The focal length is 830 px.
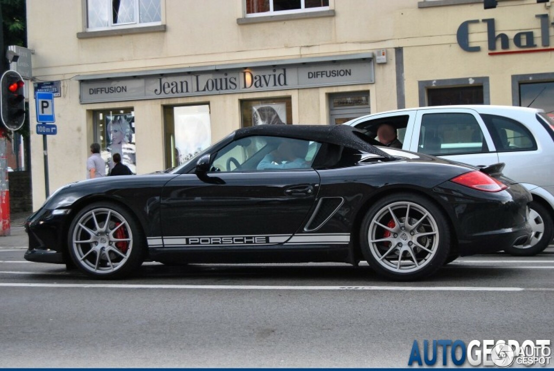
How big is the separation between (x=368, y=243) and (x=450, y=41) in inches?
468

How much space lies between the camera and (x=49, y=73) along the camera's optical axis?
2058 centimetres

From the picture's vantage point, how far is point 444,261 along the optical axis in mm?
6641

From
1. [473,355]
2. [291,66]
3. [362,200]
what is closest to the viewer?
[473,355]

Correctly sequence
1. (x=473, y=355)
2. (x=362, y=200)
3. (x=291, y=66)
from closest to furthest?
(x=473, y=355) < (x=362, y=200) < (x=291, y=66)

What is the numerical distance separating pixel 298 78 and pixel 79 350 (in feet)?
47.2

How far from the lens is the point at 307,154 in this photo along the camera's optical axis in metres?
7.14

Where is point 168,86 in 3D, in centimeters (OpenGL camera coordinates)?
(-258, 236, -1962)

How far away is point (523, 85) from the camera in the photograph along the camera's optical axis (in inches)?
691

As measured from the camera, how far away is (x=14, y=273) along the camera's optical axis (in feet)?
27.5

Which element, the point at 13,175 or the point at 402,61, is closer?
the point at 402,61

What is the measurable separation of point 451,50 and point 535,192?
8892 millimetres

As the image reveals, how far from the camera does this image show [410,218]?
21.9ft

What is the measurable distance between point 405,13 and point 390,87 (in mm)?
1634

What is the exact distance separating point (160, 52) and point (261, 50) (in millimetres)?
2502

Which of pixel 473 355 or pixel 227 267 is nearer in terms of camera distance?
pixel 473 355

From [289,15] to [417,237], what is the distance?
12808 millimetres

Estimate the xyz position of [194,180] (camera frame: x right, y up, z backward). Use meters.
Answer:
(-0.71, 0.04, -7.14)

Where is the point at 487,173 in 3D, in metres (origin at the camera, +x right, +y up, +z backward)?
(1.77, 0.10, -6.98)

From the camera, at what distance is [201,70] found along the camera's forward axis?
63.3ft

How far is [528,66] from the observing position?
17188 millimetres

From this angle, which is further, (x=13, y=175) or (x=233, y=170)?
(x=13, y=175)

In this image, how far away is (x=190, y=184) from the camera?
7125 millimetres
